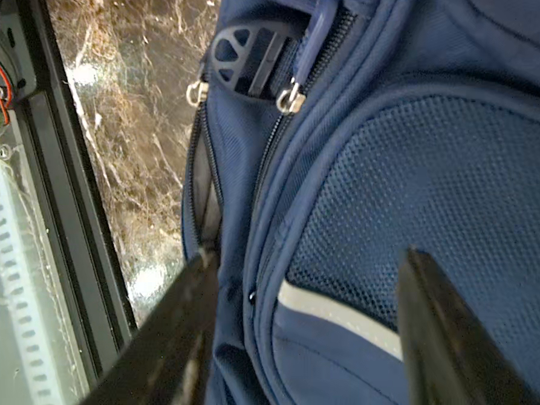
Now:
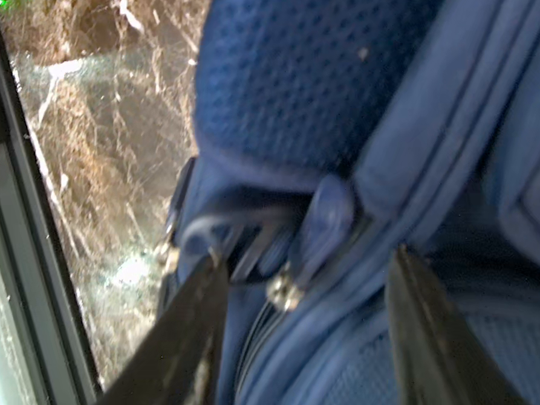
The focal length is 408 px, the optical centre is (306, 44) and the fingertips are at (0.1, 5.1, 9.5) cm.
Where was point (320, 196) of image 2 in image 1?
[317, 7]
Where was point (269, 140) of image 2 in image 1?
out of view
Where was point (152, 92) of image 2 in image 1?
[175, 33]
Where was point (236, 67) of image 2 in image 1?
out of view
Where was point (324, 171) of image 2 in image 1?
out of view
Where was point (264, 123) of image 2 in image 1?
out of view
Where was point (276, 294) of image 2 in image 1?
[284, 103]
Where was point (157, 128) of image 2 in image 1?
[180, 64]
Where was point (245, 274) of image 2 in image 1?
[261, 87]
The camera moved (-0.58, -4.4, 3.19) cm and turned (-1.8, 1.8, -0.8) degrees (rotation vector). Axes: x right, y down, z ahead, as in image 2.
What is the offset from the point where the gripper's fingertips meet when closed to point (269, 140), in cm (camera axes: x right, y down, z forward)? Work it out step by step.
Match in image 1: out of view, so can't triangulate
Estimated depth ≈ 8.8 cm
Right of the camera ≈ -0.8 cm
Down from the camera ≈ 1.9 cm
Offset = (right, down, depth) - fingertips = (-0.8, 1.9, 8.8) - (0.1, 5.1, 9.5) = (-0.9, -3.2, -0.7) cm
Between the fingers? no
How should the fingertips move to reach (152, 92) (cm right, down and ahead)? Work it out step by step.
Match in image 1: (175, 33)
Lens distortion: small
With the camera's turn undone = (175, 33) rotated by (1.8, -1.8, 0.8) degrees = (161, 18)
Parallax in y = 18 - 92 = -74 px
Pixels from centre = 18 - 44 = -26 px
Depth = (focal length × move down - pixels from centre × move ahead) / parallax = (408 × (-4.4) - (-26) × 3.19) / (-74) = (-1795.2 - (-82.94)) / (-74) = -1712.26 / (-74) = 23.1 cm
Right of the camera = (x - centre x) × depth / focal length = (152 - 306) × 23.1 / 408 = -8.7 cm
Down from the camera = (y - centre y) × depth / focal length = (92 - 44) × 23.1 / 408 = 2.7 cm
Offset = (right, down, depth) - fingertips = (-8.7, 2.7, 23.1) - (0.1, 5.1, 9.5) = (-8.8, -2.4, 13.6) cm
Between the fingers? no
